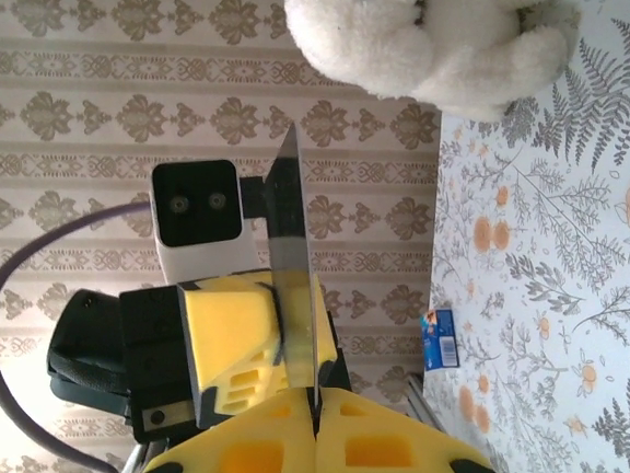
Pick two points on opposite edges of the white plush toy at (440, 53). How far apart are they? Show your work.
True size ≈ 20.6 cm
Opposite edges: (303, 53), (568, 53)
Size in the image = 568 - 303 = 265 px
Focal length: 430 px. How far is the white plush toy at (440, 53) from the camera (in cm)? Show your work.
Distance from the camera = focal length × true size / size in the image = 430 × 20.6 / 265 = 33.4 cm
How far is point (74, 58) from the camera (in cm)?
60.2
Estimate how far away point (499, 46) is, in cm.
34.6
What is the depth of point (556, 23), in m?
0.34
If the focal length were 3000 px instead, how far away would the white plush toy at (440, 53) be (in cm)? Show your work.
Distance from the camera = focal length × true size / size in the image = 3000 × 20.6 / 265 = 233.2 cm
